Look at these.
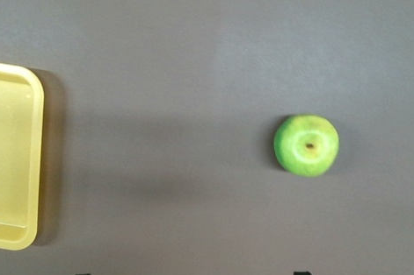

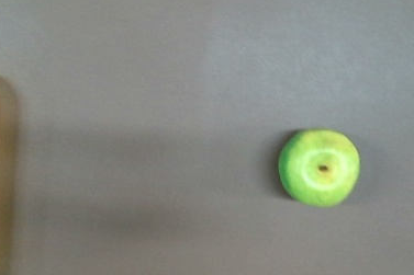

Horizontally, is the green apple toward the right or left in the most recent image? Right.
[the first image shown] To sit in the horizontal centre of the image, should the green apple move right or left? Left.
